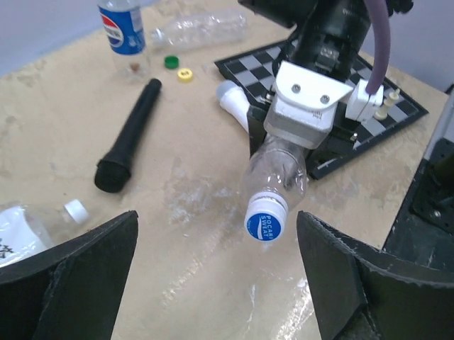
(1) Would sliding the blue-and-white cap at pixel [266, 219] rightward in the image start closing the horizontal gap to the black microphone?
Solution: No
(2) Does the black microphone fail to be farther from the lens than the blue-and-white cap at pixel [266, 219]?
Solution: No
(3) Splitting the image down the middle, would the left piece hold less or more of the black microphone than the right piece?
Solution: More
(4) If detections are sorted by top-left-origin y in ascending order, which comes first, the blue-and-white cap at pixel [266, 219] or the black microphone?
Solution: The black microphone
